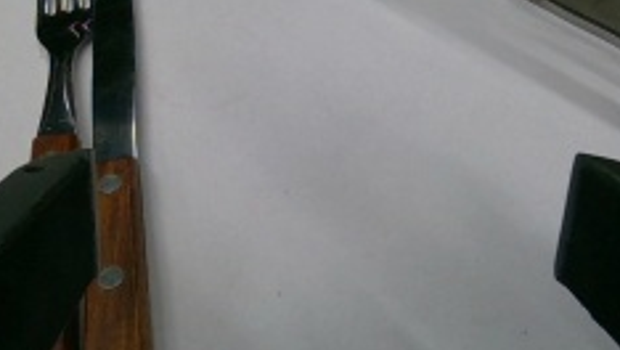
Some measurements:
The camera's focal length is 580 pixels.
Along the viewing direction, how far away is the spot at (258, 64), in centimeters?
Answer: 18 cm.
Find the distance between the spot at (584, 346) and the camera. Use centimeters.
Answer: 13 cm.
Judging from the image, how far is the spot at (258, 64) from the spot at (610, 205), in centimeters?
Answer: 12 cm.
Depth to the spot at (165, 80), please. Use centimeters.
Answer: 18 cm.
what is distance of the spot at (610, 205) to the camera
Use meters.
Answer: 0.09 m.
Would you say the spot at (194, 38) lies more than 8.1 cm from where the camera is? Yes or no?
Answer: Yes.
